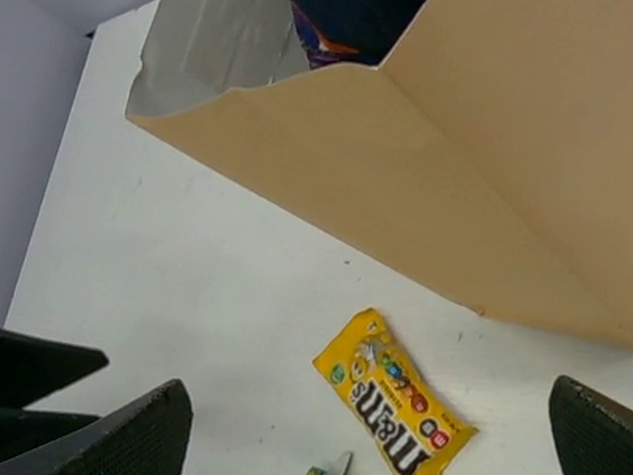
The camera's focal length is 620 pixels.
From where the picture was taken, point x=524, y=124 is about 0.183 m away.
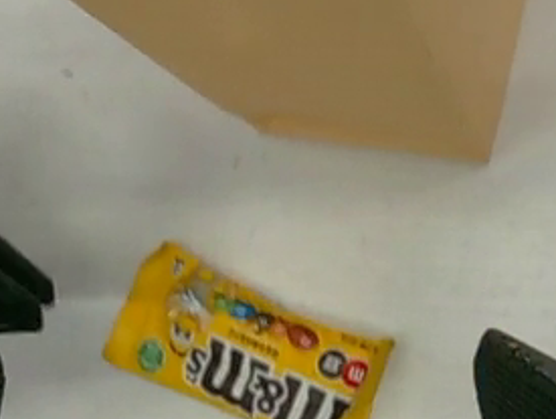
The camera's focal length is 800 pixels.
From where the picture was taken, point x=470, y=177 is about 0.347 m away.
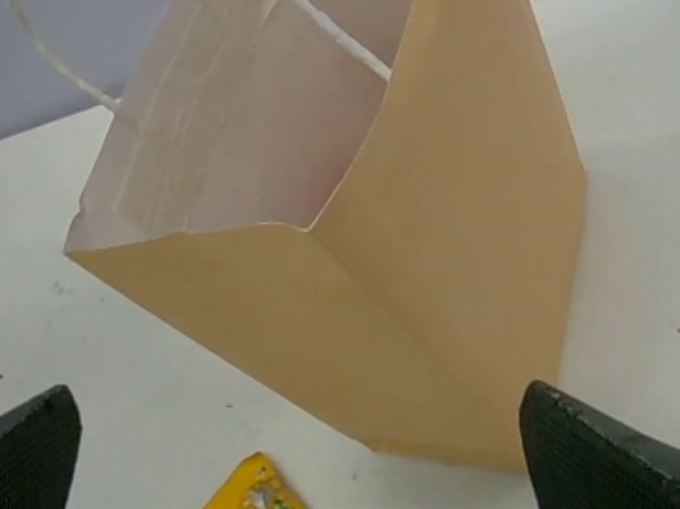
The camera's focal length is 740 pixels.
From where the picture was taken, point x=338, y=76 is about 0.414 m away.
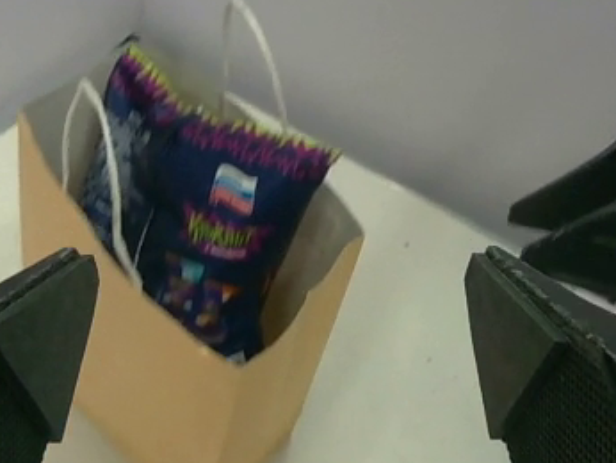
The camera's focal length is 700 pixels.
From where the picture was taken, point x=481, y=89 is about 0.765 m away.
